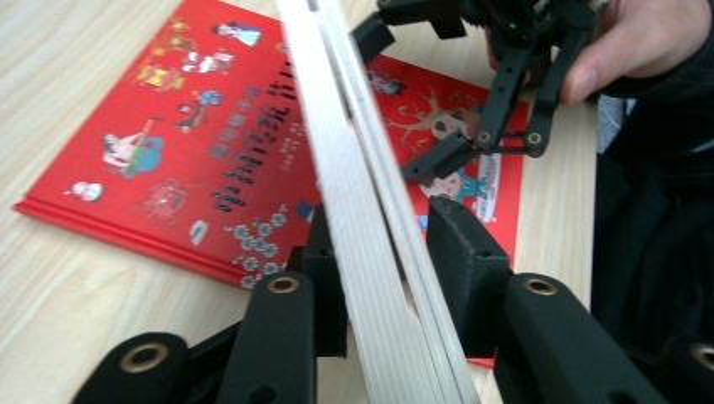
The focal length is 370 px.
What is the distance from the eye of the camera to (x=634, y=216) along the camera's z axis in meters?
0.311

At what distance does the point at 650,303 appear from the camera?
0.257 meters

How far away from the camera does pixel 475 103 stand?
244 millimetres

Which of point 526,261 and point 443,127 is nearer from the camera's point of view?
point 526,261

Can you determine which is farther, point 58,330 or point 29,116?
point 29,116

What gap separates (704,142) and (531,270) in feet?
1.018

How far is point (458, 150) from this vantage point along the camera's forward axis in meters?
0.179

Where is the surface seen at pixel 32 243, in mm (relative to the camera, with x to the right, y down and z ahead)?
(-158, 20, 177)

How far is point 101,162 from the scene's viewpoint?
188 mm

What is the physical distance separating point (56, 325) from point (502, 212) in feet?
0.754

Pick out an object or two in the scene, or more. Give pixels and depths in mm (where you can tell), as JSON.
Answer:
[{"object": "caterpillar book", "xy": [362, 221]}, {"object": "red book", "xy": [175, 160], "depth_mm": 195}]

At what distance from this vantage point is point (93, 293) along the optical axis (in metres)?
0.172

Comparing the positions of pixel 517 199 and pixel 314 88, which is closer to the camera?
pixel 314 88

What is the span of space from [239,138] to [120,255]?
85 mm

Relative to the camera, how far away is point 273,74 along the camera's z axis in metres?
0.228

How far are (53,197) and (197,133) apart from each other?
7.5 centimetres

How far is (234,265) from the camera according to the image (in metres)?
0.176

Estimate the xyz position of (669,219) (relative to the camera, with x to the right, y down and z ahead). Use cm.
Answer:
(26.7, 1.5, 31.0)
